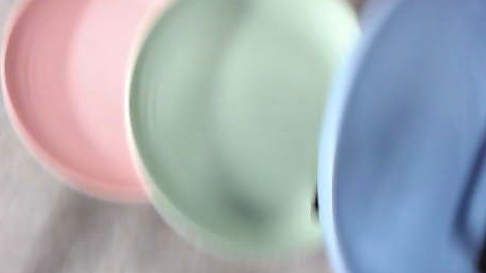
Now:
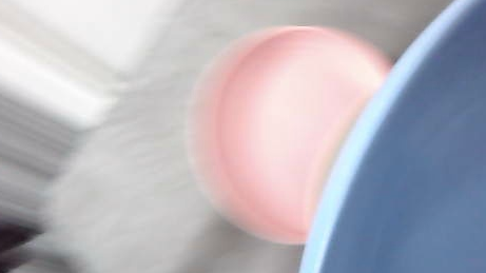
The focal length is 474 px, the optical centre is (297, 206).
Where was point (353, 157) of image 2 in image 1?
moved
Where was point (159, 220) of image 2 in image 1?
[1, 228]
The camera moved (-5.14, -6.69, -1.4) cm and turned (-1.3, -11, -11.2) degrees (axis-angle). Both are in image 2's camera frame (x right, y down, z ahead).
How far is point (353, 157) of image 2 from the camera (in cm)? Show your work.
In image 1: it moved, so can't triangulate
Depth by eye ≈ 9.9 cm
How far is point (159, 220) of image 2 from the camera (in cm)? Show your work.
In image 1: (1, 228)
Lens distortion: small
Corrected for the turn = (1, 228) rotated by (1.3, 11, 11.2) degrees = (117, 171)
Shift in y = 171 - 220 = -49 px
Pixels from centre = 171 - 206 = -35 px
Depth = (focal length * move down - pixels from centre * move ahead) / shift = (474 * (-6.69) - (-35) * (-1.4)) / (-49) = (-3171.06 - 49) / (-49) = -3220.06 / (-49) = 65.7 cm
